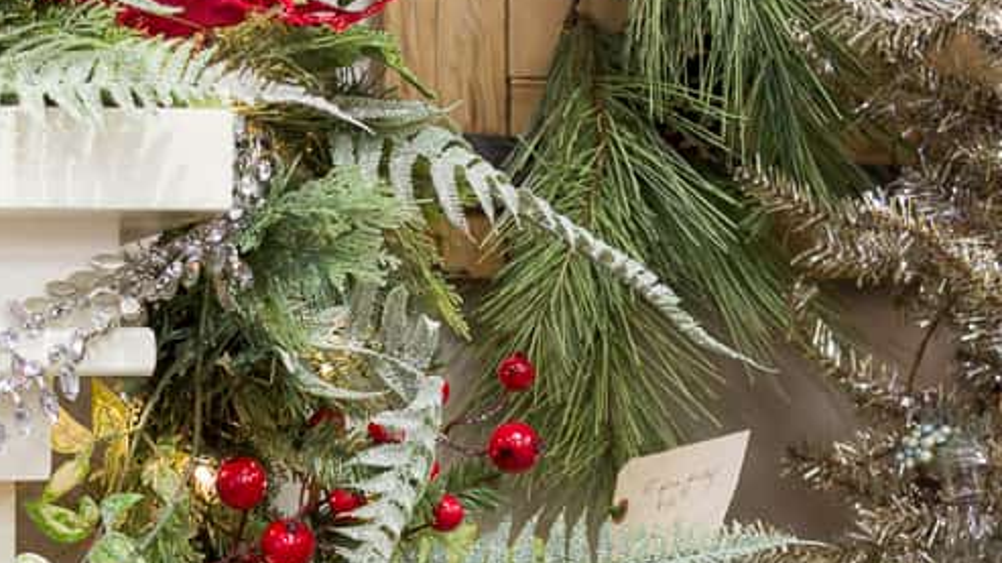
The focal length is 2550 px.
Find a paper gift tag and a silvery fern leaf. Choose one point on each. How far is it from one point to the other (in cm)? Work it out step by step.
Paper gift tag: at (681, 486), depth ≈ 121.4 cm
Silvery fern leaf: at (381, 472), depth ≈ 117.5 cm
Offset in the image plane ≈ 14.4 cm
Depth offset = 121.4 − 117.5 = 3.9 cm
Straight-line distance = √(offset in the image plane² + depth offset²) = √(14.4² + 3.9²) = 14.9 cm
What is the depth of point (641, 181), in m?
1.378
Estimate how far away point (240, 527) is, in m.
1.170
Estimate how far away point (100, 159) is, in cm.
97.4
